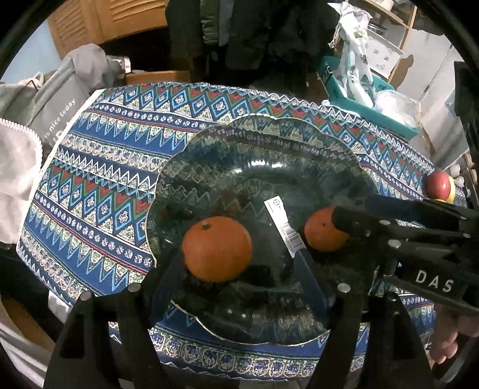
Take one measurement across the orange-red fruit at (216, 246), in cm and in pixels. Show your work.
True size ≈ 5.6 cm
Edge pixels: (210, 217), (224, 281)
Size in the image = sqrt((224 - 210)^2 + (281 - 217)^2) = 66 px
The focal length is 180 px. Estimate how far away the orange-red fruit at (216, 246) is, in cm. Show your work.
Distance from the camera = focal length * true size / size in the image = 180 * 5.6 / 66 = 15.3 cm
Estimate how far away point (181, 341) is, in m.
0.139
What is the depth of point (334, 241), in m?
0.157
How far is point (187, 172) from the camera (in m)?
0.208
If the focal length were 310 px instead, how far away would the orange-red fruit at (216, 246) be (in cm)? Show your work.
Distance from the camera = focal length * true size / size in the image = 310 * 5.6 / 66 = 26.3 cm
